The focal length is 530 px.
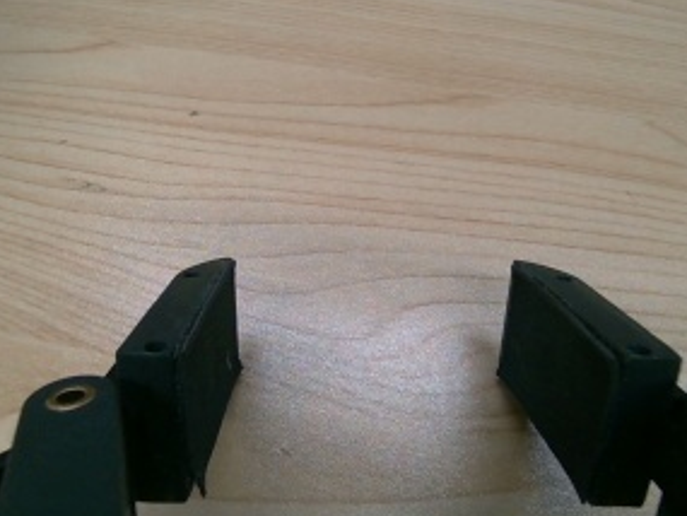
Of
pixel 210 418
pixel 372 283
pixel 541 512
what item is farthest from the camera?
pixel 372 283

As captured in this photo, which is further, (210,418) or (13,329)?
(13,329)

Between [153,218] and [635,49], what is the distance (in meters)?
0.152

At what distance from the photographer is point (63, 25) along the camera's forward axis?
163mm

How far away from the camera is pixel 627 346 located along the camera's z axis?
0.068m

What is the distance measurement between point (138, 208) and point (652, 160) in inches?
5.29

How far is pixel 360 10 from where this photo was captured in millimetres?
170

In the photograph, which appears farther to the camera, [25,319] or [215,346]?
[25,319]

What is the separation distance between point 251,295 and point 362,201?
0.037 meters

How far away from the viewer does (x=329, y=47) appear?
0.526 feet

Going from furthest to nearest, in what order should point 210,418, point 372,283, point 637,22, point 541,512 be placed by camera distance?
point 637,22, point 372,283, point 541,512, point 210,418

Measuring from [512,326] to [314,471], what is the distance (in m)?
0.046

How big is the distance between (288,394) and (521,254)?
0.209ft

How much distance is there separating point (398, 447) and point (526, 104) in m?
0.103

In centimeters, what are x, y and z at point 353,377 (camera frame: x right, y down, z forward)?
(0.2, 2.5, 10.9)

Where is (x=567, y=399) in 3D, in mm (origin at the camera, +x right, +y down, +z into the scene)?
(33, 21, 77)

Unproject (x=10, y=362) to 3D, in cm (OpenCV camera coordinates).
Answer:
(-6.9, 2.2, 10.6)

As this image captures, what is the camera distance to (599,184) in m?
0.137

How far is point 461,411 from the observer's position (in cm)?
10.6

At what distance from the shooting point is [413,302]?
118 mm

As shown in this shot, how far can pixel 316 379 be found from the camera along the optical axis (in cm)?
10.8

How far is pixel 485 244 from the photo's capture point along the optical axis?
12.6 centimetres
